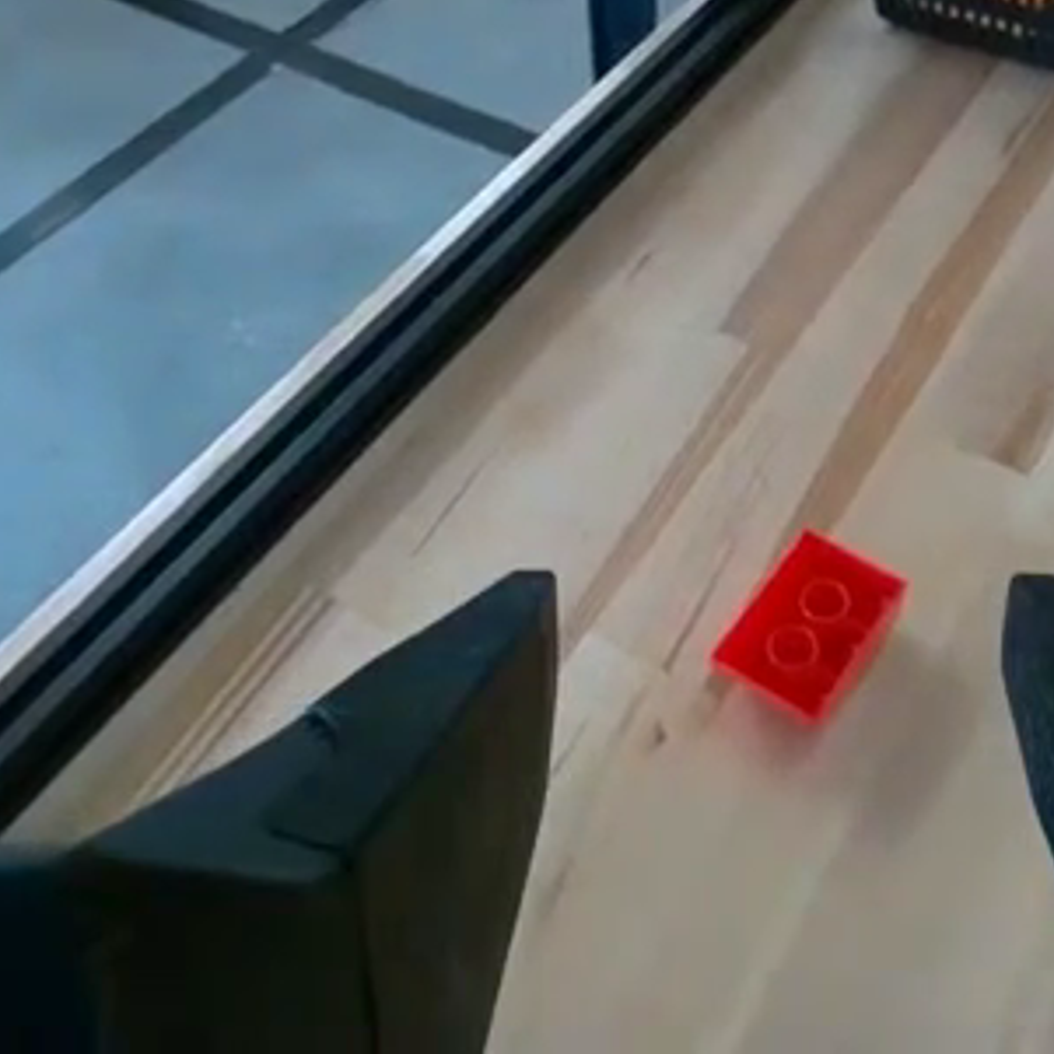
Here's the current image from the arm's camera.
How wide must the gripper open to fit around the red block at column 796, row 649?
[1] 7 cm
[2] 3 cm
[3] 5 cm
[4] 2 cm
[2] 3 cm
